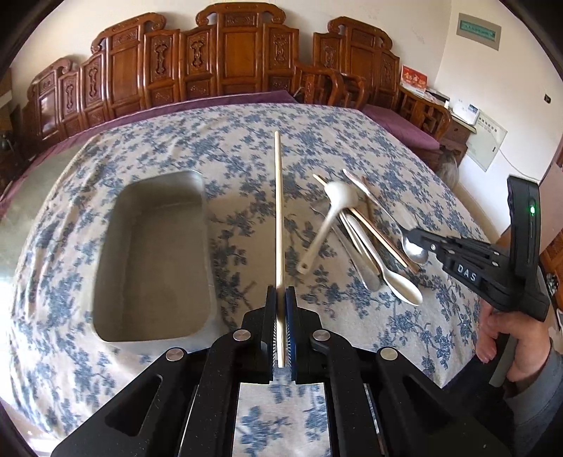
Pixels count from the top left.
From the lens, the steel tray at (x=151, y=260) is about 9.0 in away.
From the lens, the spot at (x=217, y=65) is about 35.4 in away.
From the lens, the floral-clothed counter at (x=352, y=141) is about 18.9 in away.
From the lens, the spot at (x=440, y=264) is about 10.5 in away.
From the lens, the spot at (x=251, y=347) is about 2.9 in away.
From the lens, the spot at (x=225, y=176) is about 13.3 in away.
